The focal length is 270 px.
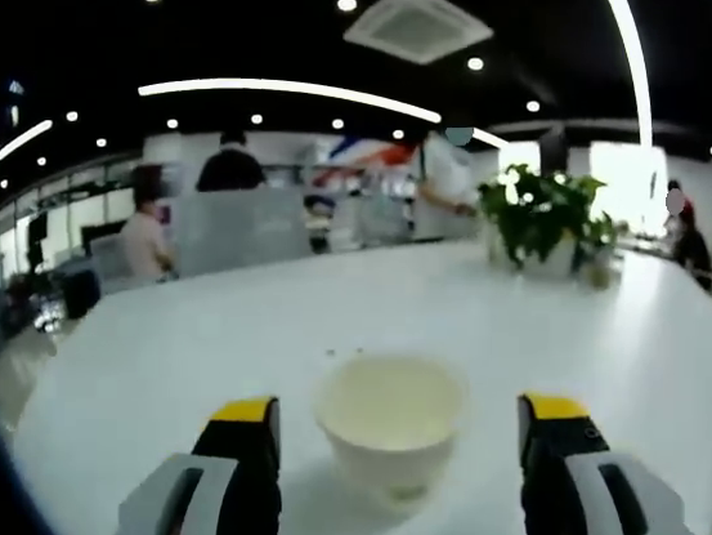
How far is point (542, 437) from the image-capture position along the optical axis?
0.060m

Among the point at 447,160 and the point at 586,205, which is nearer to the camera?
the point at 586,205

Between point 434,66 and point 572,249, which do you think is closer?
point 572,249

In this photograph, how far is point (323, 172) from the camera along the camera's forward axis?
508.0cm

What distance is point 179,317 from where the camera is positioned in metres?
0.423

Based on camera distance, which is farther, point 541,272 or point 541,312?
point 541,272

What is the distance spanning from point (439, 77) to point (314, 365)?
4.174 m

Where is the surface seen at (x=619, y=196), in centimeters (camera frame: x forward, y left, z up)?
(300.8, -455.3, 137.4)

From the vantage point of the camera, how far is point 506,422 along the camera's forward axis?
0.557ft

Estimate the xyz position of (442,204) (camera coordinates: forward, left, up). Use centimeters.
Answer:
(128.7, -42.0, 31.7)

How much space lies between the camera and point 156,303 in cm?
50.0

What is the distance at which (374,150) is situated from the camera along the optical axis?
5527 millimetres

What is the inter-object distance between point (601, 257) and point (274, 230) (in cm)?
96.1

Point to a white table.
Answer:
(146,352)

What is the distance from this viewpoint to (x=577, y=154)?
3.651 meters

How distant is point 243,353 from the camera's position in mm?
308

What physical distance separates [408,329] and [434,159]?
47.13 inches

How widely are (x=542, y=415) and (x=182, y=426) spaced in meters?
0.260
